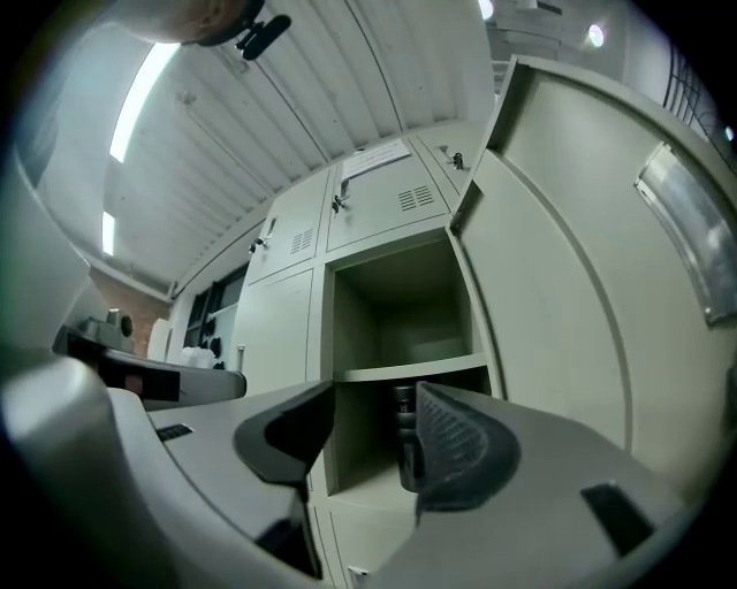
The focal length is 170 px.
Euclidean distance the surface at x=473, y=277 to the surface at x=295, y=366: 335 mm
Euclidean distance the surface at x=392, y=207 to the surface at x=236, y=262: 2783 mm
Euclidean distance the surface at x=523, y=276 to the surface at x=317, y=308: 315 mm
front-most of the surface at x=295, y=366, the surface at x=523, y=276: The surface at x=523, y=276
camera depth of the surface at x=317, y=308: 321 mm
